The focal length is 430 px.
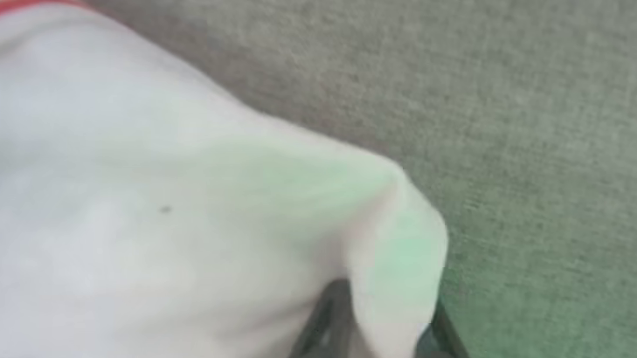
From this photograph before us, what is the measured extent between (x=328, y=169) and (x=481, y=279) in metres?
0.04

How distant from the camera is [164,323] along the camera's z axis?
8.1 centimetres

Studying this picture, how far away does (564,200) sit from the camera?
0.303 feet

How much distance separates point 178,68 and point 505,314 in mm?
83

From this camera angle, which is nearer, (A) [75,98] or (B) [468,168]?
(A) [75,98]

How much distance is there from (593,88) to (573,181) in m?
0.02

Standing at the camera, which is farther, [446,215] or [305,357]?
[446,215]

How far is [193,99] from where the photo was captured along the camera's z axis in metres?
0.08

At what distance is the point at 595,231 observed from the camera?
91 mm

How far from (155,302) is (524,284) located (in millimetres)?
76

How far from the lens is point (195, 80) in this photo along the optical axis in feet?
0.26

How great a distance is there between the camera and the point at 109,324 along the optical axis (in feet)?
0.26

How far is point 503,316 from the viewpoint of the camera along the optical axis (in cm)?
9.1

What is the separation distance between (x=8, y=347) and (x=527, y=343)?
0.10m

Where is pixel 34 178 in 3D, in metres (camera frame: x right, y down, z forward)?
(-0.046, 0.000, 0.076)

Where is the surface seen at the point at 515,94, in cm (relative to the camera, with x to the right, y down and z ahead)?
(4.5, -1.9, 9.6)

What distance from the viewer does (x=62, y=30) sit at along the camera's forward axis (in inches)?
2.98

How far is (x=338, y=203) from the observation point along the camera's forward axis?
0.268ft

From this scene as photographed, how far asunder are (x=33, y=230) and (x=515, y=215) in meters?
0.09

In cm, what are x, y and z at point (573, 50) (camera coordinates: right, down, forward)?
(5.9, -3.0, 9.6)
